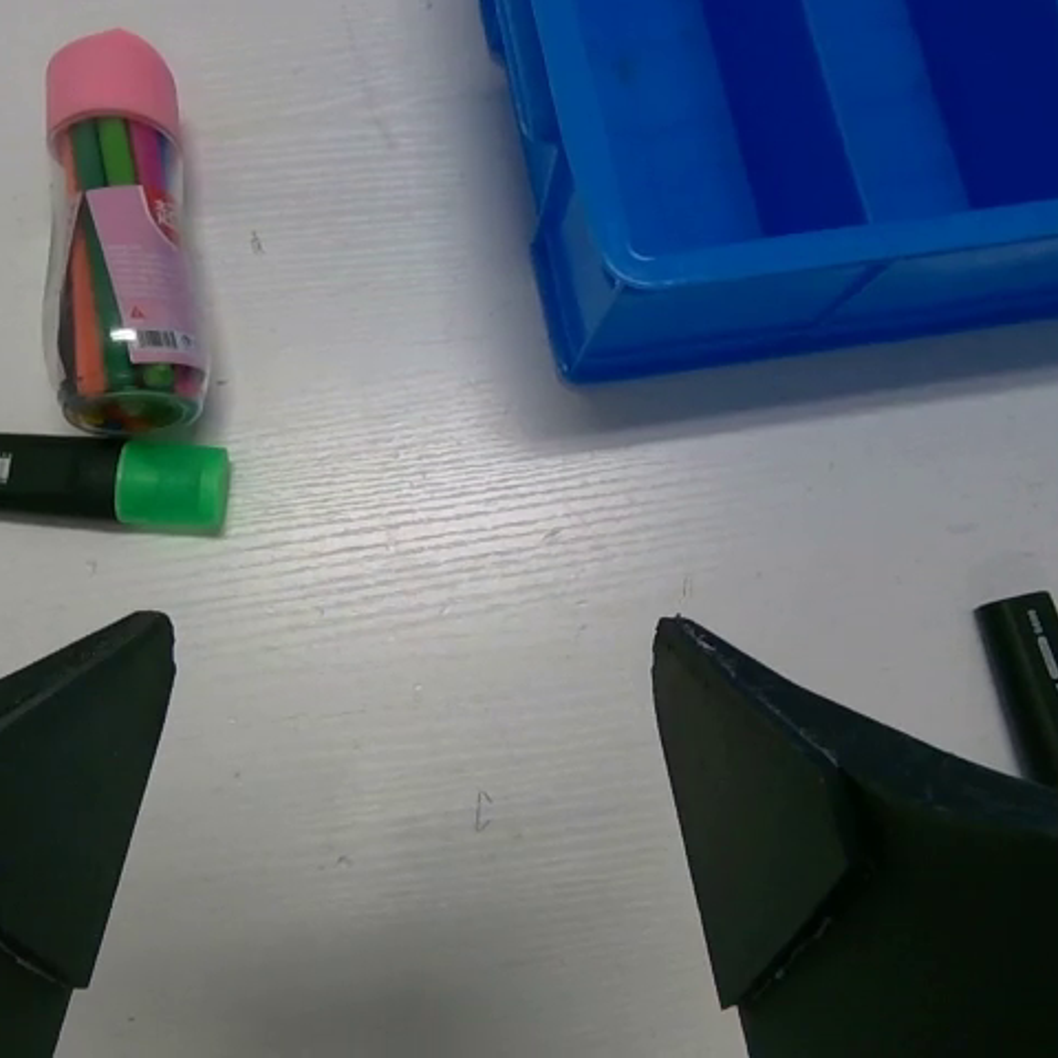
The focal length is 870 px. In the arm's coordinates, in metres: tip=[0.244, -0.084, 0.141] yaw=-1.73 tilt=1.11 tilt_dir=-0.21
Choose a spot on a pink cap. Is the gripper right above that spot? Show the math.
Pink cap: pixel (106, 76)
Spot straight below the gripper: (387, 678)
Error right in the image ≈ -0.092 m
Error up in the image ≈ 0.182 m
Image right, in the arm's axes = (cos(yaw), sin(yaw)) = (cos(-1.73), sin(-1.73)) = (-0.159, -0.987)
Image up, in the arm's axes = (-sin(yaw), cos(yaw)) = (0.987, -0.159)
Move = error right * image right + error up * image up = -0.092 * (-0.159, -0.987) + 0.182 * (0.987, -0.159) = (0.194, 0.062) m
Target = tip + move = (0.244, -0.084) + (0.194, 0.062) = (0.438, -0.022) m
Distance to move = sqrt(0.194^2 + 0.062^2) = 0.204 m
Lined up (within 0.02 m)? 0.204 >= 0.02, so no
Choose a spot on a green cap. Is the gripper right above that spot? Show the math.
Green cap: pixel (170, 486)
Spot straight below the gripper: (387, 678)
Error right in the image ≈ -0.069 m
Error up in the image ≈ 0.058 m
Image right, in the arm's axes = (cos(yaw), sin(yaw)) = (cos(-1.73), sin(-1.73)) = (-0.159, -0.987)
Image up, in the arm's axes = (-sin(yaw), cos(yaw)) = (0.987, -0.159)
Move = error right * image right + error up * image up = -0.069 * (-0.159, -0.987) + 0.058 * (0.987, -0.159) = (0.068, 0.059) m
Target = tip + move = (0.244, -0.084) + (0.068, 0.059) = (0.312, -0.025) m
Distance to move = sqrt(0.068^2 + 0.059^2) = 0.090 m
Lined up (within 0.02 m)? 0.090 >= 0.02, so no
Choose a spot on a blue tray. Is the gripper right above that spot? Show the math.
Blue tray: pixel (768, 177)
Spot straight below the gripper: (387, 678)
Error right in the image ≈ 0.130 m
Error up in the image ≈ 0.174 m
Image right, in the arm's axes = (cos(yaw), sin(yaw)) = (cos(-1.73), sin(-1.73)) = (-0.159, -0.987)
Image up, in the arm's axes = (-sin(yaw), cos(yaw)) = (0.987, -0.159)
Move = error right * image right + error up * image up = 0.130 * (-0.159, -0.987) + 0.174 * (0.987, -0.159) = (0.151, -0.156) m
Target = tip + move = (0.244, -0.084) + (0.151, -0.156) = (0.395, -0.240) m
Distance to move = sqrt(0.151^2 + (-0.156)^2) = 0.217 m
Lined up (within 0.02 m)? 0.217 >= 0.02, so no
